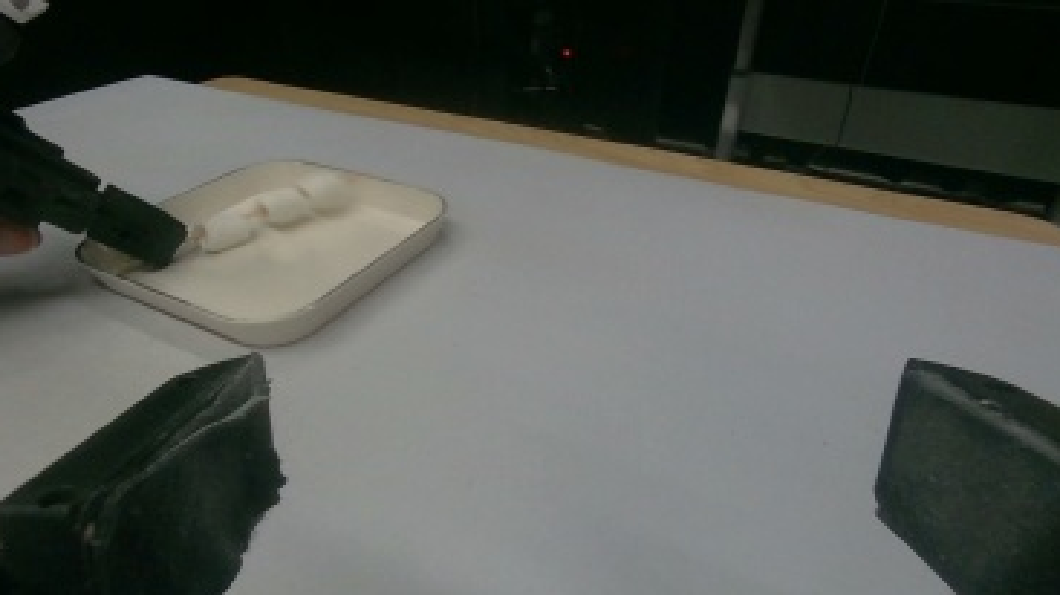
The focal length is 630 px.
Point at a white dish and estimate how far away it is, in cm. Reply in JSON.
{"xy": [267, 290], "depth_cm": 31.2}
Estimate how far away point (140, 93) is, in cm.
59.4
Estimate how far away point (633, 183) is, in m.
0.42
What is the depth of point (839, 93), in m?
1.53
